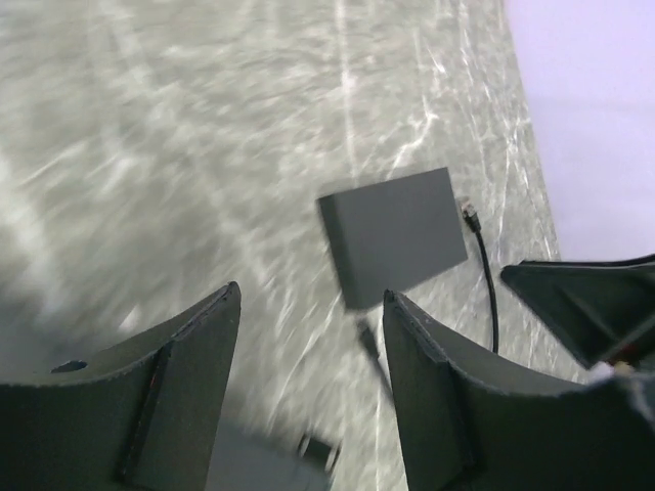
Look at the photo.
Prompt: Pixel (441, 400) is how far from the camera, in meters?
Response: Approximately 0.076 m

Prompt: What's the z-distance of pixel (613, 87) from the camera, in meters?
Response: Approximately 0.531 m

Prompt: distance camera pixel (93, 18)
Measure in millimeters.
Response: Approximately 240 mm

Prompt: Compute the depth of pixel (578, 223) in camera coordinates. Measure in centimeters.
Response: Approximately 60.5 cm

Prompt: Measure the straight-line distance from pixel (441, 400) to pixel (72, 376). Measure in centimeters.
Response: Approximately 6.6 cm

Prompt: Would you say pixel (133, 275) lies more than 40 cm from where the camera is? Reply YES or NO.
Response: NO

